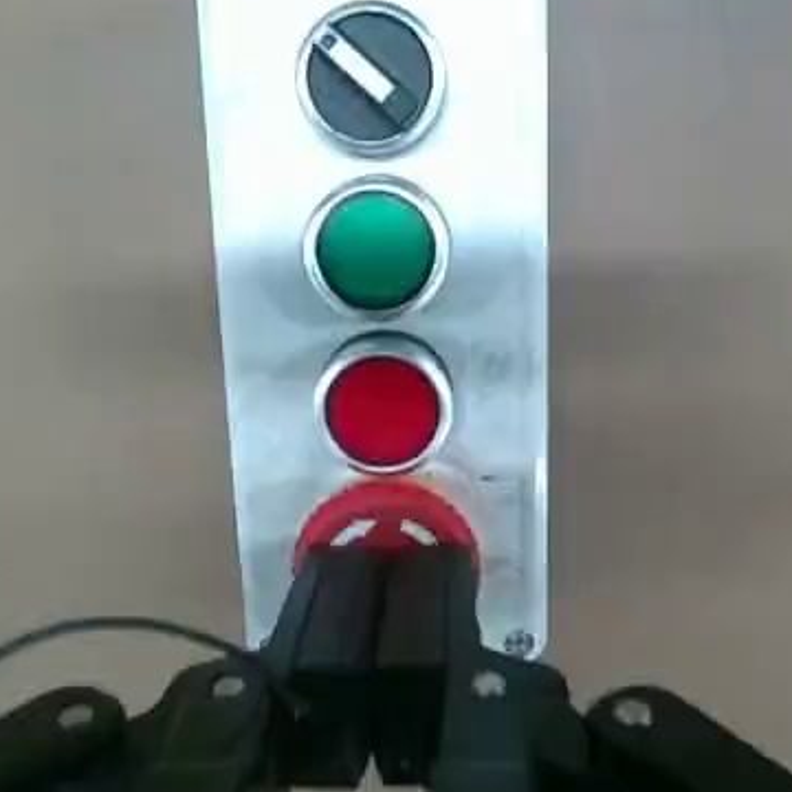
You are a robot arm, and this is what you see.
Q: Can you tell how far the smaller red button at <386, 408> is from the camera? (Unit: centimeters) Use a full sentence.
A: Looking through the camera, the smaller red button at <386, 408> is about 17.5 cm away.
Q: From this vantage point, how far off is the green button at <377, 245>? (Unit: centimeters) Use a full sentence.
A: The depth of the green button at <377, 245> is 17.2 cm.
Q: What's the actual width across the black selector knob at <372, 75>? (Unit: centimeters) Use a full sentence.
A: The real width of the black selector knob at <372, 75> is roughly 2.6 cm.
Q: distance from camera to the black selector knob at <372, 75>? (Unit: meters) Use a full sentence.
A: Along the camera's viewing axis, the black selector knob at <372, 75> is 0.164 m out.
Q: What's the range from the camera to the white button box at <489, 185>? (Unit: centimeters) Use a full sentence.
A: The white button box at <489, 185> has a depth from the camera of 17.7 cm.
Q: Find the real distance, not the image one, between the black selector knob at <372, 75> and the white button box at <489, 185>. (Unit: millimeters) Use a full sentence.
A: Measured in 3D, the distance from the black selector knob at <372, 75> to the white button box at <489, 185> is 33 mm.
